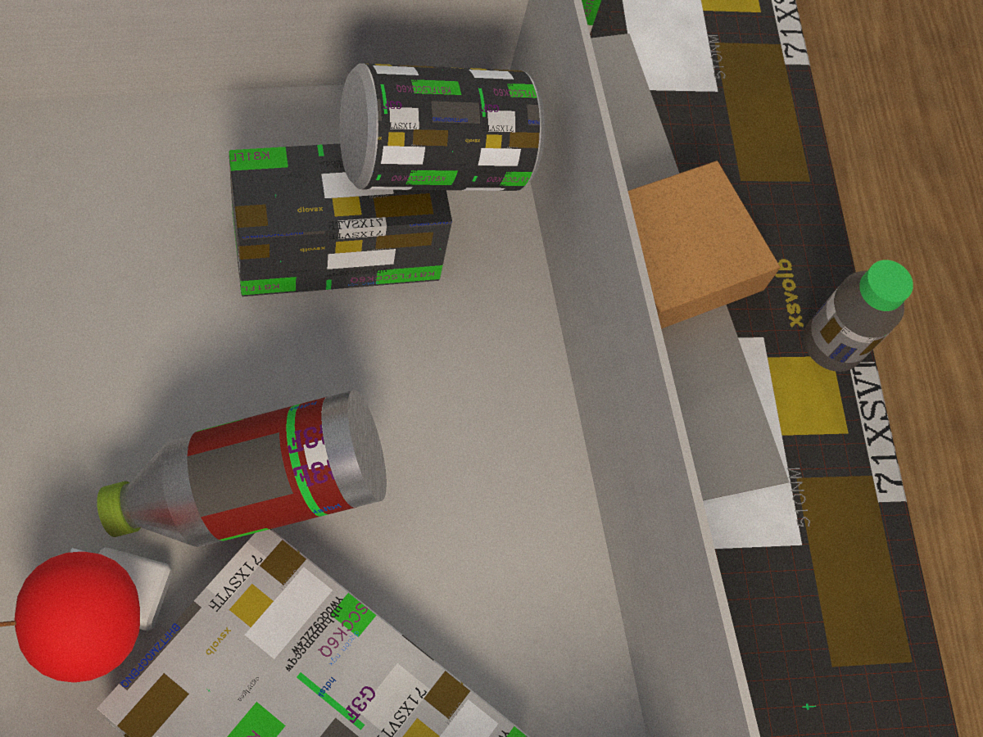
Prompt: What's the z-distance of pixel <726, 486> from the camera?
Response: 84.7 cm.

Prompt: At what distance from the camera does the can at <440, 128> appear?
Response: 75.7 cm.

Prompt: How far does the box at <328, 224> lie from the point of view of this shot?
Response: 79.2 cm.

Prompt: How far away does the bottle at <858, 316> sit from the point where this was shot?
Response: 83.6 cm.

